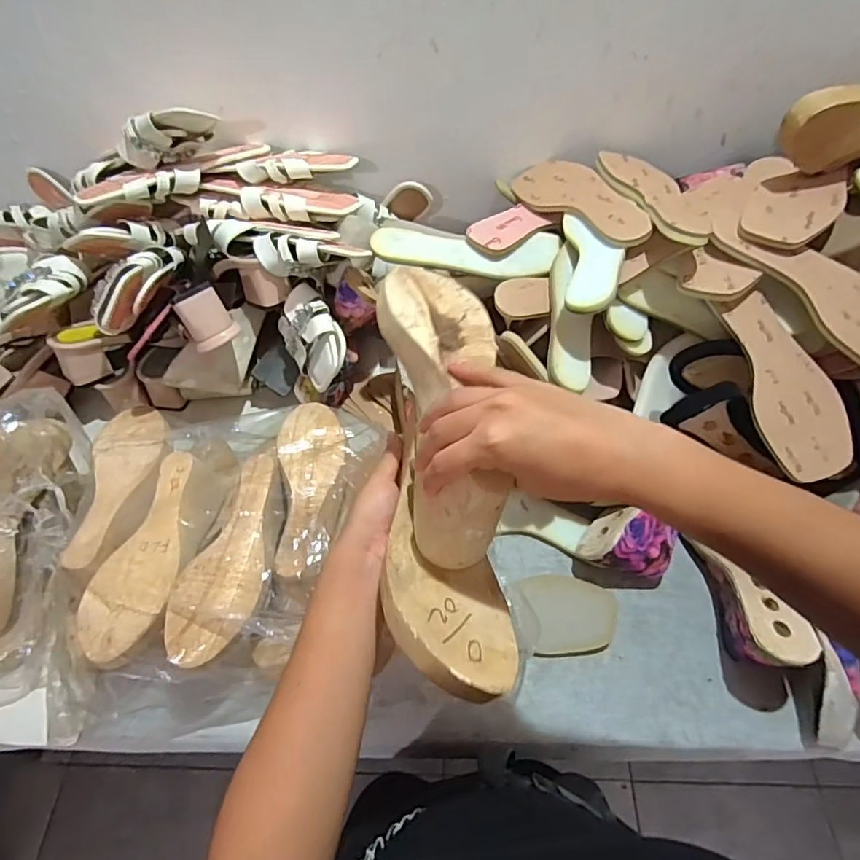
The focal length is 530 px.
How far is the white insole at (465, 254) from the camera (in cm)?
64.6
